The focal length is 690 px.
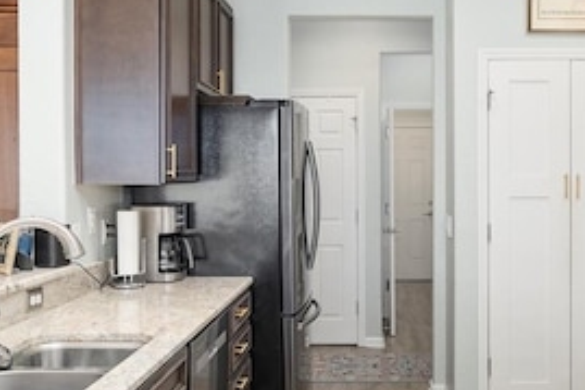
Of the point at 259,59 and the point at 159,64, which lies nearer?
the point at 159,64

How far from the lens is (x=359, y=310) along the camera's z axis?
555 centimetres

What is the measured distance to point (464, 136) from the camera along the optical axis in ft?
12.3

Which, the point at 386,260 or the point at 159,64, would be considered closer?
the point at 159,64

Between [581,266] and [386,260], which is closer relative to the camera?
[581,266]

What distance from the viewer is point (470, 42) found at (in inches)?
147

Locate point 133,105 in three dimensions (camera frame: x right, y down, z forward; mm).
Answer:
(-645, -370, 2937)

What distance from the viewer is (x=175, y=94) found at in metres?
3.06

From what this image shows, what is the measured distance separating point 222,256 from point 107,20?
1225 mm

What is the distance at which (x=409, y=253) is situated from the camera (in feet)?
29.8

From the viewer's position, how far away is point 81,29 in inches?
116

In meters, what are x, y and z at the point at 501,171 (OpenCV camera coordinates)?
(1.16, -0.13, 3.72)

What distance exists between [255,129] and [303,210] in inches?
20.5

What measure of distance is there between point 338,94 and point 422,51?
76 centimetres

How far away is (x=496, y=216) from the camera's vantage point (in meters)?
3.73

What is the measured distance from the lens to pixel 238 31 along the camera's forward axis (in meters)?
4.26

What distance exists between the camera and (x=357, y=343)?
5585 millimetres

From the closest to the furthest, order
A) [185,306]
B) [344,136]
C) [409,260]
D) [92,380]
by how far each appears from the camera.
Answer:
[92,380]
[185,306]
[344,136]
[409,260]

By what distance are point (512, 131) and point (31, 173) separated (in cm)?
242

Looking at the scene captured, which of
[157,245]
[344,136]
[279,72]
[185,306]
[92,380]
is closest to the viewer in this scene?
[92,380]

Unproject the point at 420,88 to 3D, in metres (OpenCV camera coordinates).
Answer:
(1.38, -1.13, 7.19)

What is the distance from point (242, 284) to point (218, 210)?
0.45 meters

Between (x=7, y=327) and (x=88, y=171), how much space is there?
2.64 ft
